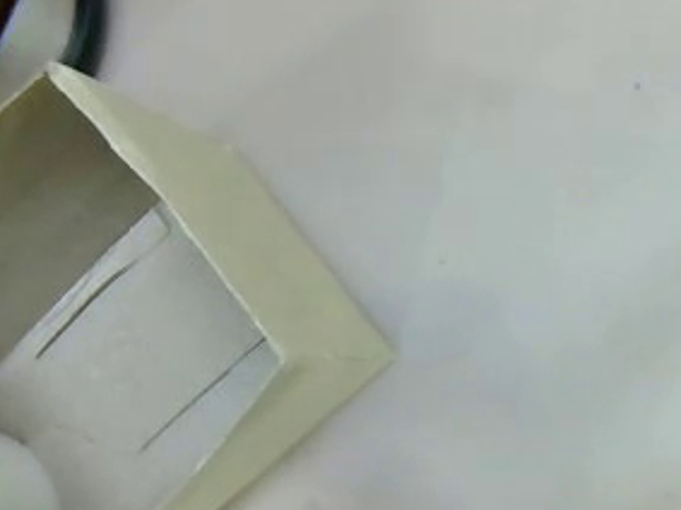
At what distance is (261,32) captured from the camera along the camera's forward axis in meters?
0.270

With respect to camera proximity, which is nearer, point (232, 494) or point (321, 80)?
point (232, 494)

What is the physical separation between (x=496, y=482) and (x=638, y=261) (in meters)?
0.072

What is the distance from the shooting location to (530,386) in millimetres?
231

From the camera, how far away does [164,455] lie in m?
0.259

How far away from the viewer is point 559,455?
226mm

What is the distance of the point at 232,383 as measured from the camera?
256 mm

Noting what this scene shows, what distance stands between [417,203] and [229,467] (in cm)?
9.2

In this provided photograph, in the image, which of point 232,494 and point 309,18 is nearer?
point 232,494

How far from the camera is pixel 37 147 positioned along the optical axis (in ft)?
0.666

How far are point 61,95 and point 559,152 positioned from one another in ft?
0.436

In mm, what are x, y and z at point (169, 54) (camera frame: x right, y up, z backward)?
(-57, 66, -279)

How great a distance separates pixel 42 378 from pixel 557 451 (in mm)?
165

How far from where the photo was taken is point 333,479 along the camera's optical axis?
244mm

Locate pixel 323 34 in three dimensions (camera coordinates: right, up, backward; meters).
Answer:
(-0.006, 0.068, -0.264)

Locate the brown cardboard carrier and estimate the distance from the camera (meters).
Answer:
(70, 374), 0.273 meters

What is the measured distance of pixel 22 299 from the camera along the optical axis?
10.17 inches

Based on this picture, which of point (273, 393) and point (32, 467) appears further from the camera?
point (32, 467)
